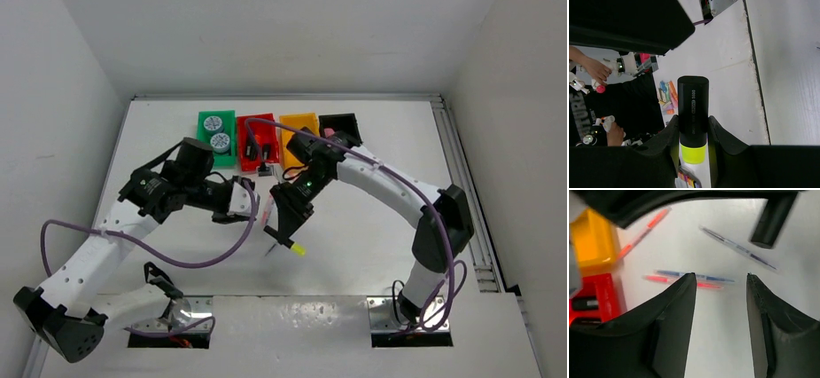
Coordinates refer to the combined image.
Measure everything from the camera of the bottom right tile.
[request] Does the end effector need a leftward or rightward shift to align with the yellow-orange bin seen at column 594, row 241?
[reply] left
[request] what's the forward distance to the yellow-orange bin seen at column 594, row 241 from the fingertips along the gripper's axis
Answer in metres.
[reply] approx. 0.206 m
